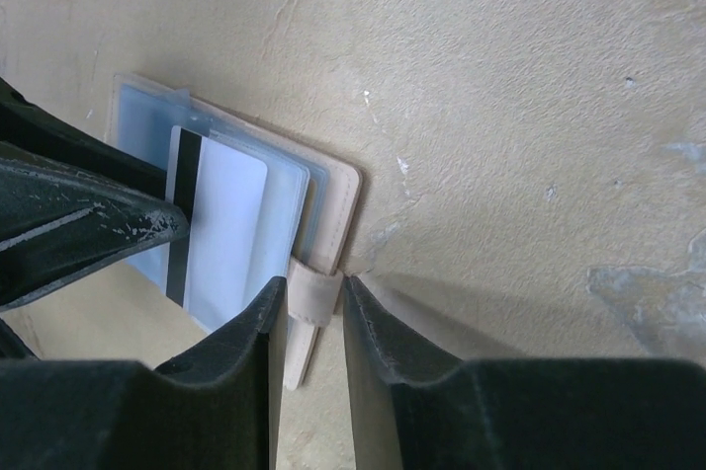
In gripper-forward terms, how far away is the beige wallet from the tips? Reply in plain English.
About 11 mm, forward only.
